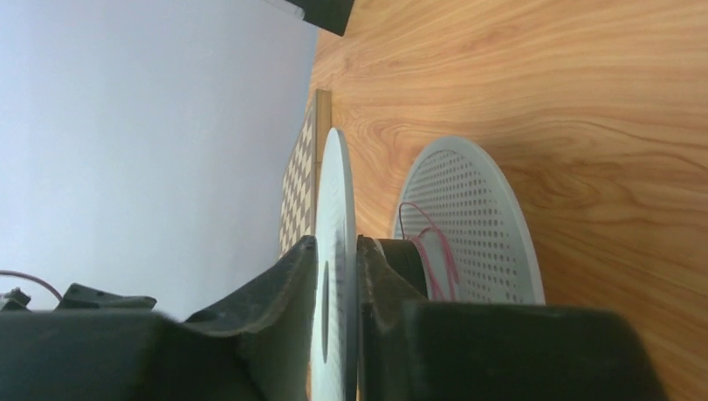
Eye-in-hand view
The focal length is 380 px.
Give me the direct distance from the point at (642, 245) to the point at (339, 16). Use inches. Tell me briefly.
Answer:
The point at (642, 245) and the point at (339, 16) are 20.7 in apart.
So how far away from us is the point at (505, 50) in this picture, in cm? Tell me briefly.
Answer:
The point at (505, 50) lies at roughly 21.6 cm from the camera.
